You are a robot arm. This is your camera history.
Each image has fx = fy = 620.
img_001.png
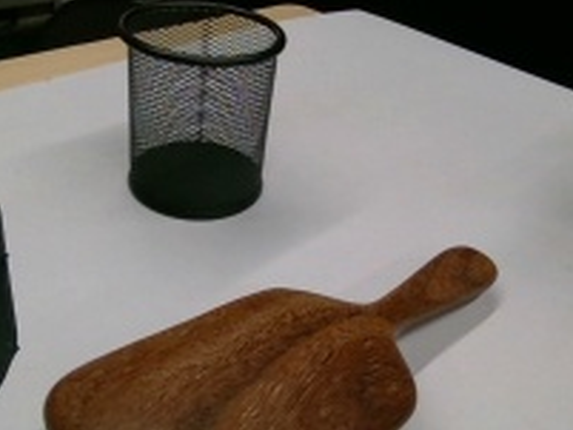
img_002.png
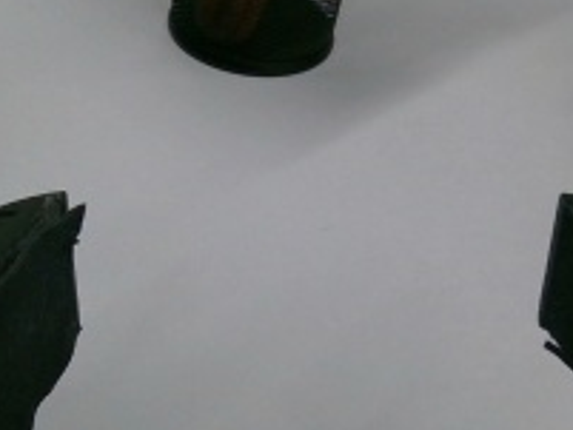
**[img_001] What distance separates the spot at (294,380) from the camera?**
About 212 millimetres from the camera.

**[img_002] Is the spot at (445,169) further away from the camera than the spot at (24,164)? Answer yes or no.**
Yes

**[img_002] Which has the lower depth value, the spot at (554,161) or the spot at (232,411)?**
That's the spot at (232,411).

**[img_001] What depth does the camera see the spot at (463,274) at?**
About 307 millimetres.

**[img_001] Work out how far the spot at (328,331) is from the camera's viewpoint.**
237 millimetres, roughly.

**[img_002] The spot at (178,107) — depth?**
263 millimetres from the camera.

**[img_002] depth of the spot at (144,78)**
273 millimetres.

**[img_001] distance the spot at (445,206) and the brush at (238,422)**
approx 254 millimetres

